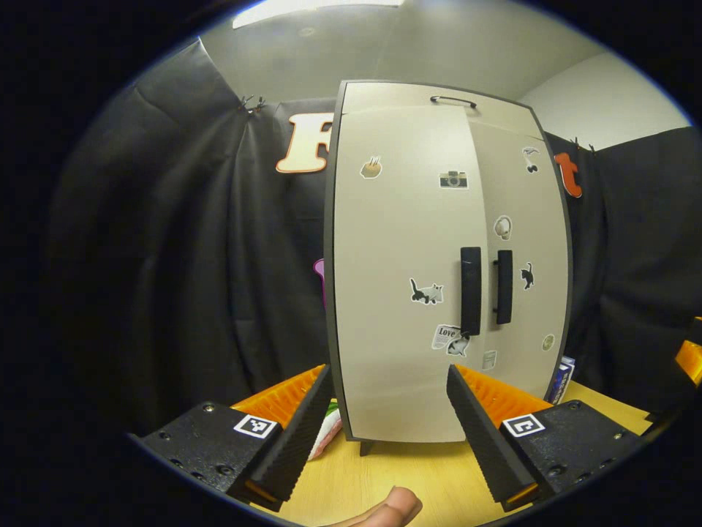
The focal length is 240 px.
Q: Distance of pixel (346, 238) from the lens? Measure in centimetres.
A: 36.7 centimetres.
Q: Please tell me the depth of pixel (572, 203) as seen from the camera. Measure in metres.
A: 0.601 metres.
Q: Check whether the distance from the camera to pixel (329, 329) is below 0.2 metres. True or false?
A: False.
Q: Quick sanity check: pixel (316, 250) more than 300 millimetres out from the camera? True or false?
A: True.
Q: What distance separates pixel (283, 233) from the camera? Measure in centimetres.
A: 73.8 centimetres.
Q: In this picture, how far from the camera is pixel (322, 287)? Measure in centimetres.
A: 74.2 centimetres.
